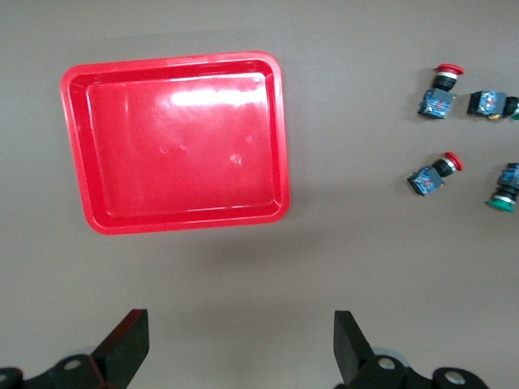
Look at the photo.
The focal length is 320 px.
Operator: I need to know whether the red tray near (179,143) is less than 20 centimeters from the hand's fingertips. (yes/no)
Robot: no
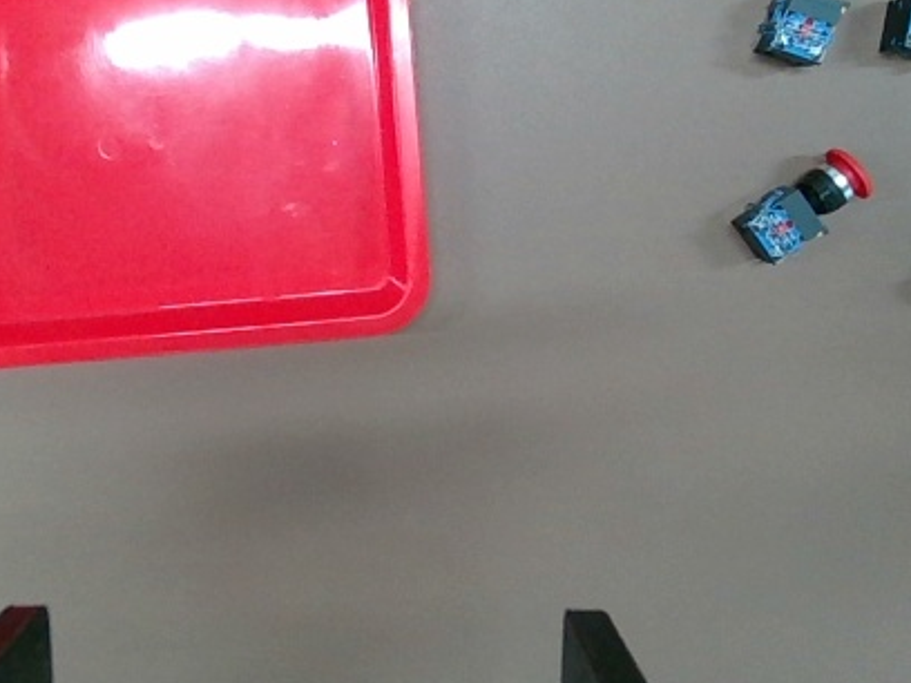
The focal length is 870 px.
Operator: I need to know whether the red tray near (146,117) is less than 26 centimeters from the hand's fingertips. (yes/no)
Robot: no
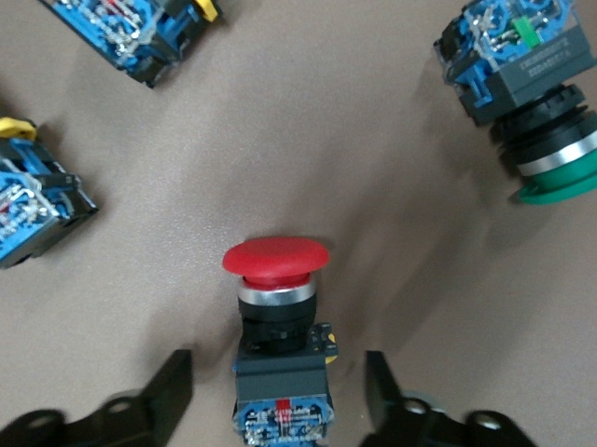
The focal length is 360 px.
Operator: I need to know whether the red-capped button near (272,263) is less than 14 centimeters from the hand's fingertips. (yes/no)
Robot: yes
